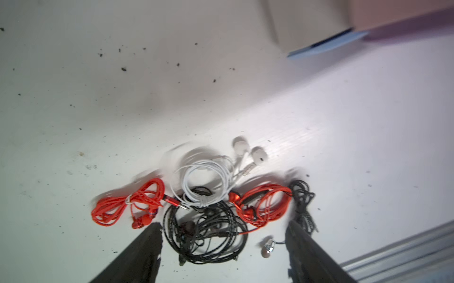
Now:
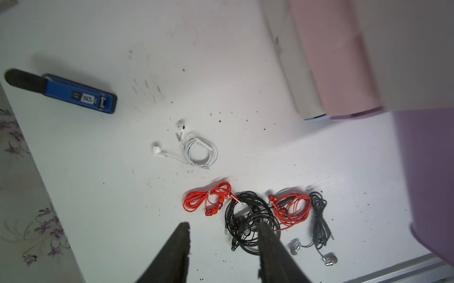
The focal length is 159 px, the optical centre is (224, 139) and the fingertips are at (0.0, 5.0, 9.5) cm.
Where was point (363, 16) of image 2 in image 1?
out of view
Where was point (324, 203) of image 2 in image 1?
[310, 196]
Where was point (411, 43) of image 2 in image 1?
out of view
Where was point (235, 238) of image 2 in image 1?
[181, 254]
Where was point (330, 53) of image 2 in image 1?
out of view
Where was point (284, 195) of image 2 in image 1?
[252, 188]
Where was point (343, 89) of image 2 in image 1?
out of view
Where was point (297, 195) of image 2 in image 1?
[272, 188]
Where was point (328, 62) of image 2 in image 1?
out of view
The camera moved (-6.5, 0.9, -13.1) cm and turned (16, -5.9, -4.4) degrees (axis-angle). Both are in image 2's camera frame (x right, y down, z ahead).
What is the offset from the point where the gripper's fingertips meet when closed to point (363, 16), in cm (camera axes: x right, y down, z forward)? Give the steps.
Match in image 1: out of view, so can't triangulate
Depth ≈ 11.3 cm
Right of the camera ≈ 10.0 cm
Down from the camera ≈ -8.2 cm
Offset = (right, down, depth) − fingertips = (10.0, -8.2, 11.3) − (0.0, 5.0, 9.5) = (10.0, -13.2, 1.8) cm
Between the fingers? no
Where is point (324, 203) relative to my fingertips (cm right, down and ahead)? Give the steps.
Match in image 1: (310, 196)
Lens distortion: small
With the camera's turn undone = (310, 196) rotated by (-16, 5.9, 4.4) degrees = (342, 270)
Disparity in y = 270 − 203 = 67 px
Pixels from centre = 270 − 139 = 131 px
Depth = (focal length × move down − pixels from centre × move ahead) / disparity = (159 × 0.9 − 131 × (-13.1)) / 67 = (143.1 − (-1716.1)) / 67 = 1859.2 / 67 = 27.7 cm
Right of the camera ≈ 17.5 cm
Down from the camera ≈ 10.6 cm
Offset = (right, down, depth) − fingertips = (17.5, 10.6, 27.7) − (0.0, 5.0, 9.5) = (17.5, 5.6, 18.2) cm
Between the fingers? no
